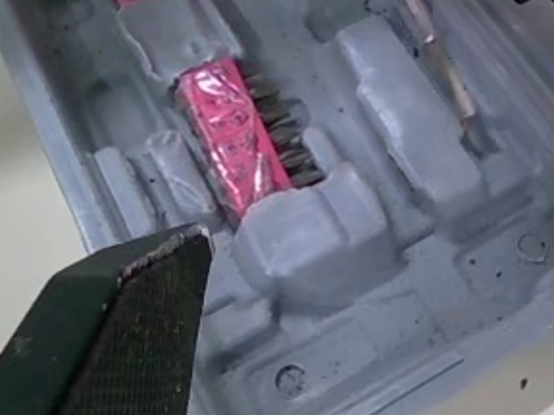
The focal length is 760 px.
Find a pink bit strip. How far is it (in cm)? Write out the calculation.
Location: (216, 100)
Opposite edges: (205, 149), (262, 121)
Apparent size = √((262 - 205)² + (149 - 121)²) = 64 px
Real size ≈ 1.7 cm
Distance = focal length · real size / apparent size = 760 · 1.7 / 64 = 20.2 cm
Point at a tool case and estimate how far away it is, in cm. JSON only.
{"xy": [437, 254], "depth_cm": 20.1}
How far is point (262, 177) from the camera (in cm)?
19.9
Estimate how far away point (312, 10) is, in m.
0.234
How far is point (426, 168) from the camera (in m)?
0.202
